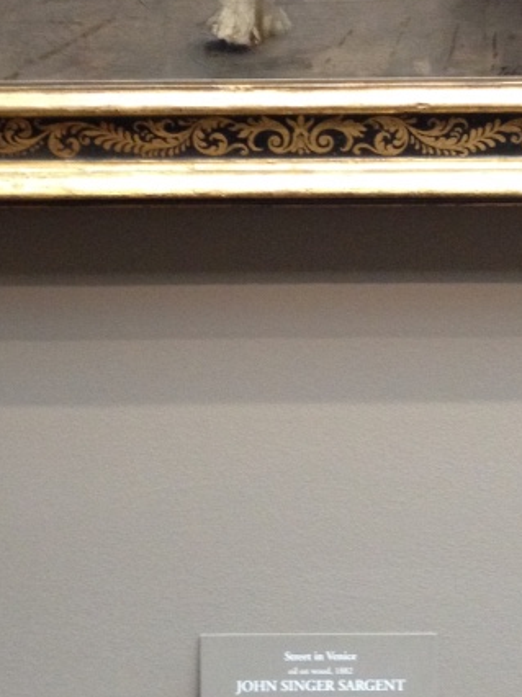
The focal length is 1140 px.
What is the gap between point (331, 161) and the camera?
3.34ft

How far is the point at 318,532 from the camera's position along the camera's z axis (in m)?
1.18

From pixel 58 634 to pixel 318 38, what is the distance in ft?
2.16

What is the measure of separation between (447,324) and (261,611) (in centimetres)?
35

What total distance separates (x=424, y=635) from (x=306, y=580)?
0.42 feet

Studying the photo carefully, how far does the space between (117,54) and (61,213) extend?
0.17 m

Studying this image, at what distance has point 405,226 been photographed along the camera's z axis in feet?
3.55

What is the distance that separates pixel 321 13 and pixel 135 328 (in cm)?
36

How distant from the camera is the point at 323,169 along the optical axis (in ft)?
3.34

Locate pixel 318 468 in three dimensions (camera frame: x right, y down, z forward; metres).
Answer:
(0.06, 0.12, 1.16)

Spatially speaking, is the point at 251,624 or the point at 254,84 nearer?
the point at 254,84

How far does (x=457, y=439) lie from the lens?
1.15 meters

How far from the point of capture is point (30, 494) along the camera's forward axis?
119cm

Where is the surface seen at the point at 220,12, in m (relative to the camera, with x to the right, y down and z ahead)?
(-0.04, -0.30, 0.99)

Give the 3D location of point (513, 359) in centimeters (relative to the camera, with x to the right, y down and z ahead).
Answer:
(25, 1, 112)

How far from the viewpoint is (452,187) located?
1.00 meters

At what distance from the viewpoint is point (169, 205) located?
3.38 ft

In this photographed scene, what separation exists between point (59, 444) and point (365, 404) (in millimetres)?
307

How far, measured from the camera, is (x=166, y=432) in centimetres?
116

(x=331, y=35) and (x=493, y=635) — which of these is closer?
(x=331, y=35)
